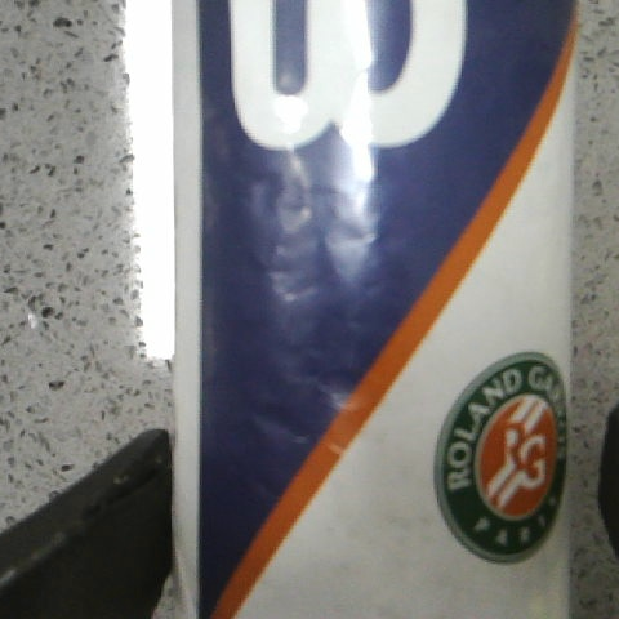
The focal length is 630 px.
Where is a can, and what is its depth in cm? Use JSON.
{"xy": [368, 258], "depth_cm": 7.4}
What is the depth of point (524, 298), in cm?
8.0
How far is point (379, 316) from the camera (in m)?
0.075
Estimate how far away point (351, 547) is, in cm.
7.7
